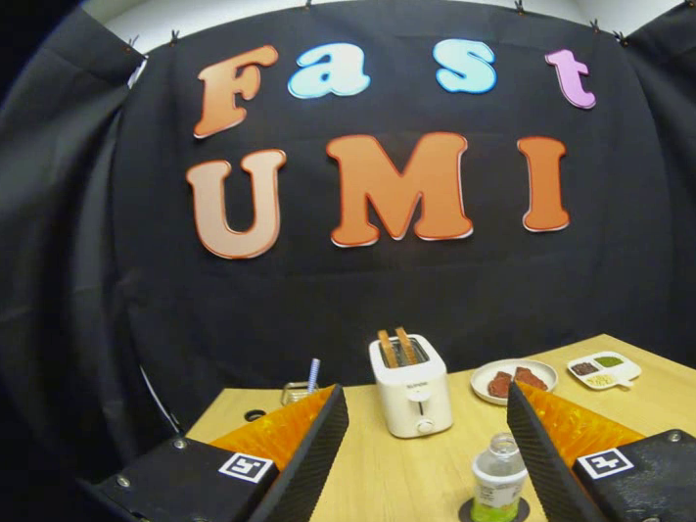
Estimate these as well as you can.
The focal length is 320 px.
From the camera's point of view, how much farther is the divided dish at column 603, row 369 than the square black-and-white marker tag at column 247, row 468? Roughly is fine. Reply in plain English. The divided dish at column 603, row 369 is 0.44 m farther back.
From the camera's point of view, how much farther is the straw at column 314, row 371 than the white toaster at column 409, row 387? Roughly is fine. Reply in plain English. The straw at column 314, row 371 is 0.14 m farther back.
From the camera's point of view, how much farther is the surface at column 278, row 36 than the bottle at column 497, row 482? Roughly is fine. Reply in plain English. The surface at column 278, row 36 is 0.55 m farther back.
